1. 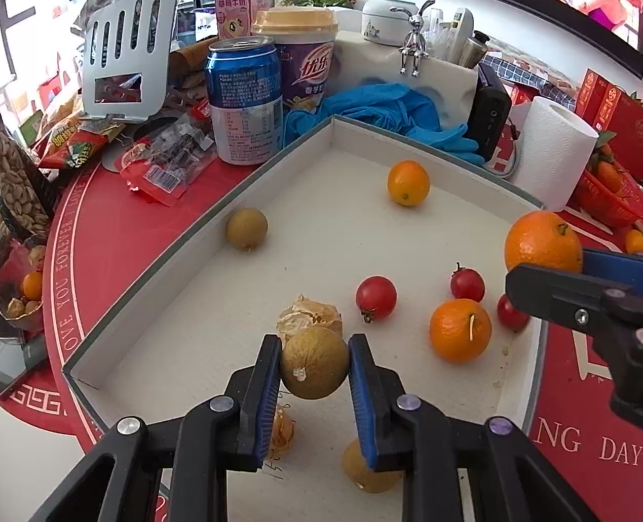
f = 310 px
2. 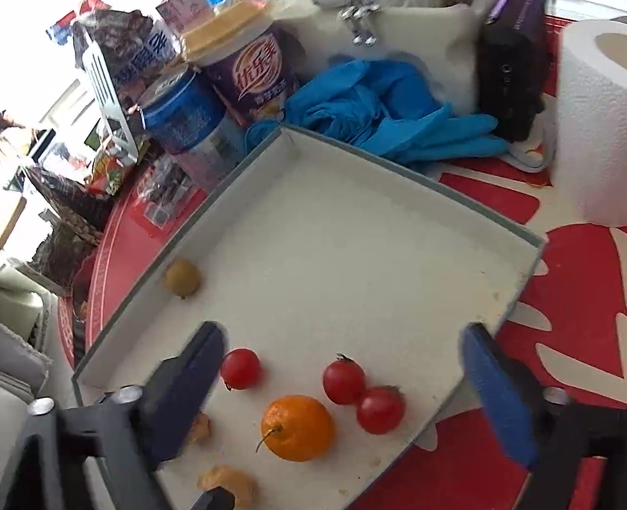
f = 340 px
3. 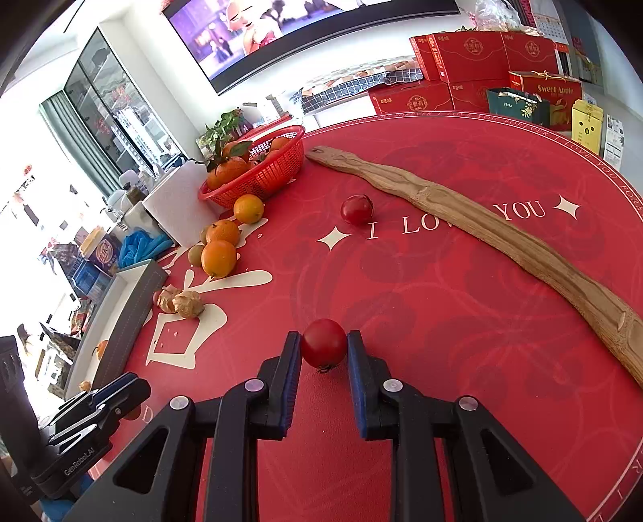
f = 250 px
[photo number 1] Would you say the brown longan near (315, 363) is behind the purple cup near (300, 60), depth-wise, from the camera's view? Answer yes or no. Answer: no
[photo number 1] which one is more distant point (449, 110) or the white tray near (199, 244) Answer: I think point (449, 110).
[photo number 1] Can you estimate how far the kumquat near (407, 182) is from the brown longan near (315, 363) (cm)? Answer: Close to 16.4 centimeters.
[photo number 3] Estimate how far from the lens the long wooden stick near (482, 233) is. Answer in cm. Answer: Around 13.0 centimeters.
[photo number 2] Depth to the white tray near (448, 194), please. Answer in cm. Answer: About 16.8 centimeters from the camera.
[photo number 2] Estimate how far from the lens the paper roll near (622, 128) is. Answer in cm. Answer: Its depth is about 9.4 centimeters.
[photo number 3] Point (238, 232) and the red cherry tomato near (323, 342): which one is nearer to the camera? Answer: I'd say the red cherry tomato near (323, 342).
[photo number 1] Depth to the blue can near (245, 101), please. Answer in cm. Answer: Roughly 21.7 centimeters from the viewpoint.
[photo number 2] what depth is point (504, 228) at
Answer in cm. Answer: The depth is 14.7 centimeters.
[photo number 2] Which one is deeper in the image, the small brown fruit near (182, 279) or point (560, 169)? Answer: The farther one is the small brown fruit near (182, 279).
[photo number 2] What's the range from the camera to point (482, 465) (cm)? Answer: Its depth is about 12.5 centimeters.
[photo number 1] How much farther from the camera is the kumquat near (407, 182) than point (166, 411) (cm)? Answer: 8.5 centimeters farther.
